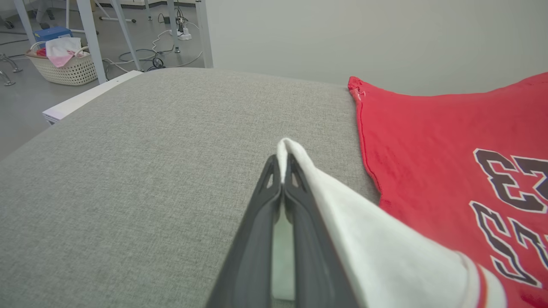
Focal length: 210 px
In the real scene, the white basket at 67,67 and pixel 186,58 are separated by 63.8 centimeters, point to point.
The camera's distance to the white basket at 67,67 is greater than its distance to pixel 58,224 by 80.7 centimeters.
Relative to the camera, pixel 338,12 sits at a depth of 48.8 centimeters.
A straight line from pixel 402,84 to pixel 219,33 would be 52.7 centimeters long.
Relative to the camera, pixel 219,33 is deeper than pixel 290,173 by 49.8 centimeters.
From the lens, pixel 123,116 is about 25.6 centimeters away.
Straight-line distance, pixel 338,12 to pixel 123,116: 49.9 centimeters.
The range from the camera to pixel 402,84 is 56.5 centimeters.
